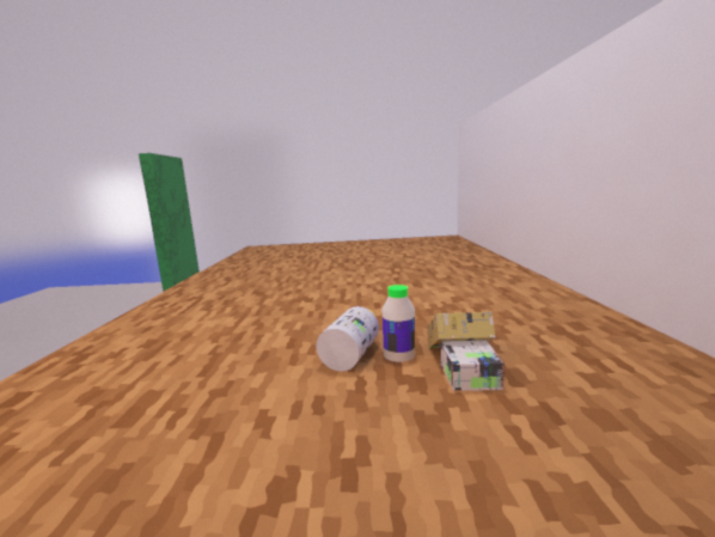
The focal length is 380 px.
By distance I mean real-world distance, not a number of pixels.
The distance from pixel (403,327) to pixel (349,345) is 3 inches.
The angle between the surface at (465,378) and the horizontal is 90°.
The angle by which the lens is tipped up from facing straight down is 78°.
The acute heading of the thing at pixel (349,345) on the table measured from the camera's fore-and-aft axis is 20°.
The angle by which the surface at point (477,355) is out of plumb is 90°.
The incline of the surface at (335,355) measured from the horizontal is 90°.
